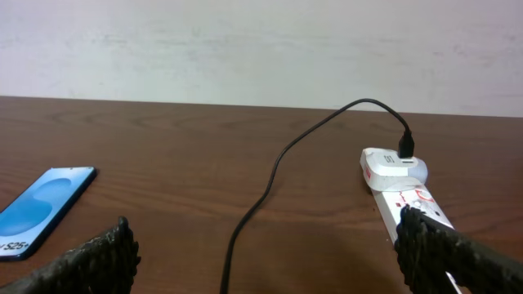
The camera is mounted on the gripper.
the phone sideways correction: left 10.8 inches
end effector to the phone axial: 7.0 inches
